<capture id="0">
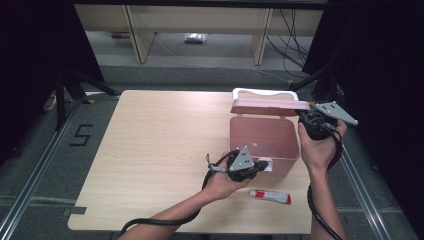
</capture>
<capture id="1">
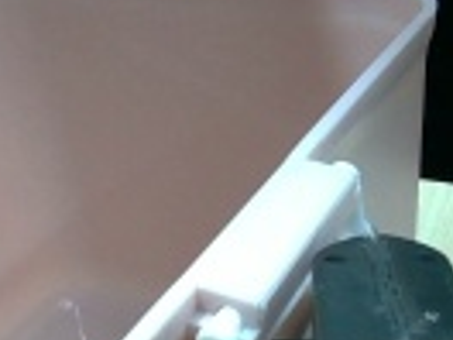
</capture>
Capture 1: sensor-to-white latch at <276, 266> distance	8.0 cm
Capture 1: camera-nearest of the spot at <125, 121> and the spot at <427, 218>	The spot at <125, 121>
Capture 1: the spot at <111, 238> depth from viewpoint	28.7 cm
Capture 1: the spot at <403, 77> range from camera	15.2 cm
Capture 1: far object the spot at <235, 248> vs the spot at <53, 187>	The spot at <53, 187>
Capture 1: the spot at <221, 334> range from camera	7.5 cm
